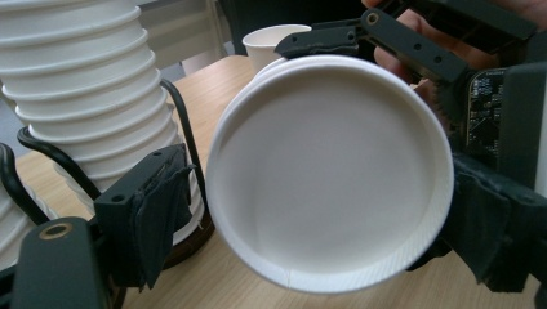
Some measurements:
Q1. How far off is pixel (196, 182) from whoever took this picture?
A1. 24.4 cm

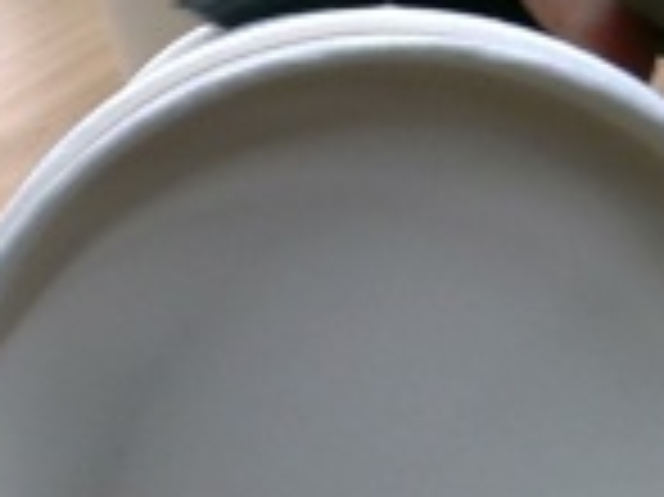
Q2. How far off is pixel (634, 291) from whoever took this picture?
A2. 7.7 cm

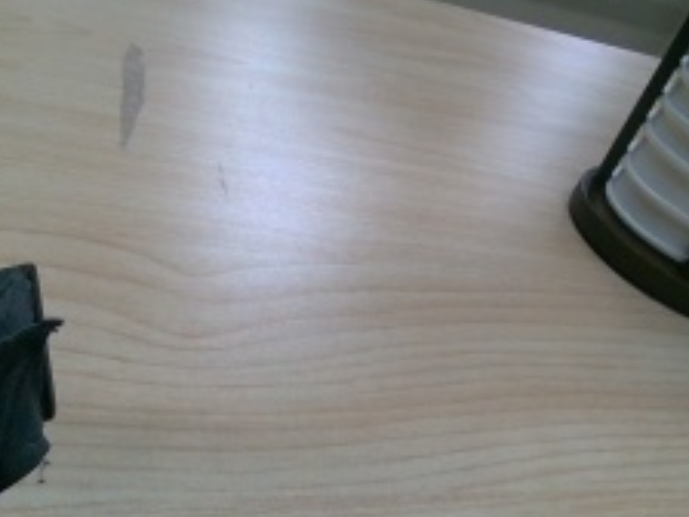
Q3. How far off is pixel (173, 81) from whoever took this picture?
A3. 28.8 cm

